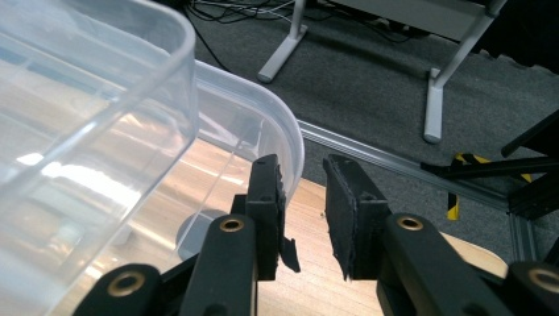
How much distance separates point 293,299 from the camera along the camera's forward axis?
0.21 metres

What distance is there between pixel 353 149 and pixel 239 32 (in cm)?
87.3

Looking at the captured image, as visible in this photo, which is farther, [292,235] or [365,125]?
[365,125]

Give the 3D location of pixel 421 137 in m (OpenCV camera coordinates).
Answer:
(0.622, -0.089, 1.249)

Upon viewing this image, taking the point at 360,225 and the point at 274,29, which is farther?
the point at 274,29

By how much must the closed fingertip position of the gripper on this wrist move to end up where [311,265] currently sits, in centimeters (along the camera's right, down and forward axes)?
(1.7, 7.8, 11.3)

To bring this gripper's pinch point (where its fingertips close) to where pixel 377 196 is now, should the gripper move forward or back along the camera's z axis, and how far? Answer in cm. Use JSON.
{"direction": "back", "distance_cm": 3.6}

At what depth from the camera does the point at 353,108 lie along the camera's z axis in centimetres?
129.7

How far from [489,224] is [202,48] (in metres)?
1.44

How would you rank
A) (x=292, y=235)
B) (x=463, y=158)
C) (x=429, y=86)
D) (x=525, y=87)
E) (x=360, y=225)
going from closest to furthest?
1. (x=360, y=225)
2. (x=292, y=235)
3. (x=463, y=158)
4. (x=429, y=86)
5. (x=525, y=87)

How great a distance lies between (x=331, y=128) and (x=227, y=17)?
883mm

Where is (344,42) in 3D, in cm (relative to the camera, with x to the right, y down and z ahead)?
(36.3, -63.6, 157.6)

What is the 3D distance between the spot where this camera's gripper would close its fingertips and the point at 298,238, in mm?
138

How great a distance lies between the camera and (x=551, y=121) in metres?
0.79

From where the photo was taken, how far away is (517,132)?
1.34 metres

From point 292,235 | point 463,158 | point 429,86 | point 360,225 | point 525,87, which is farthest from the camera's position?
point 525,87

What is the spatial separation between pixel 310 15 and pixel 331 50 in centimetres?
33.8

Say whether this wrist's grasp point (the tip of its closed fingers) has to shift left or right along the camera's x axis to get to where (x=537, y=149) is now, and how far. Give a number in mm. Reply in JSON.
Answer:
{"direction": "right", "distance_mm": 798}

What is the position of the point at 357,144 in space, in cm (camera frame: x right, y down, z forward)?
(32.5, -5.7, 118.1)

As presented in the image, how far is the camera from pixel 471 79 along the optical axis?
5.012 ft

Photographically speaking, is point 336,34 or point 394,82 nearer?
point 394,82

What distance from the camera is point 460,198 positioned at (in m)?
1.11

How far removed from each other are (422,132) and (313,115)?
494 millimetres

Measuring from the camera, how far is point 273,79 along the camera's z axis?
4.373ft

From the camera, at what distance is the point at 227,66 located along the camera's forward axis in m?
1.34

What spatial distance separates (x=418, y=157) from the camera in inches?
46.68

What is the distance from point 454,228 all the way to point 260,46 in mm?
1179
